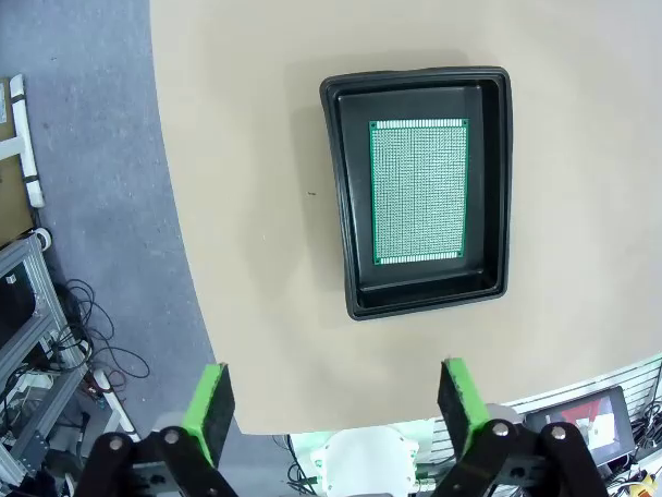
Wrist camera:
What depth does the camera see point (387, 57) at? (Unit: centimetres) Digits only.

26.7

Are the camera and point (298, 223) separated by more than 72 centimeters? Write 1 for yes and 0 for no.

0

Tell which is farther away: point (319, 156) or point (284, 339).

point (284, 339)

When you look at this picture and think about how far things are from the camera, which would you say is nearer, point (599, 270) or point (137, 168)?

point (599, 270)

